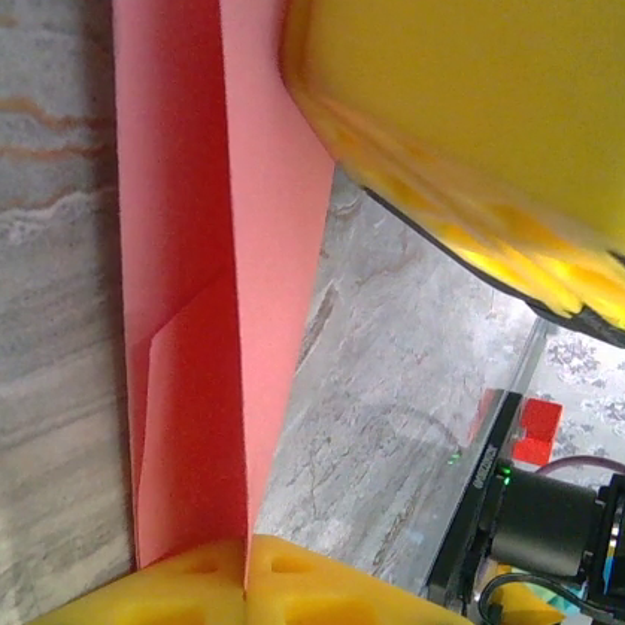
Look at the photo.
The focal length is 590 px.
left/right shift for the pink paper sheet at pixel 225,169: left: 0.2 centimetres
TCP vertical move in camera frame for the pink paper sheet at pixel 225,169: up
